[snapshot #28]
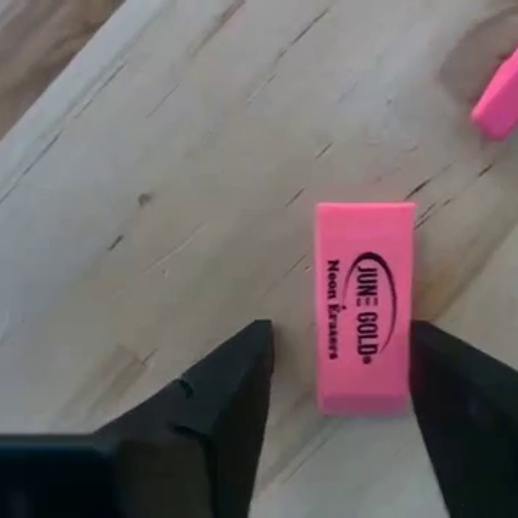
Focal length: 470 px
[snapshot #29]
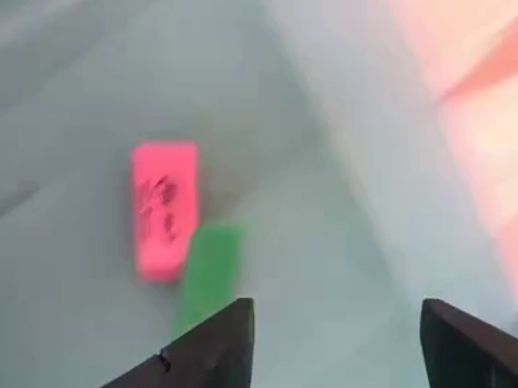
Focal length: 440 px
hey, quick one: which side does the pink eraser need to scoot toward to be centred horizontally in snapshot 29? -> right
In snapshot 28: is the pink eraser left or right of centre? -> right
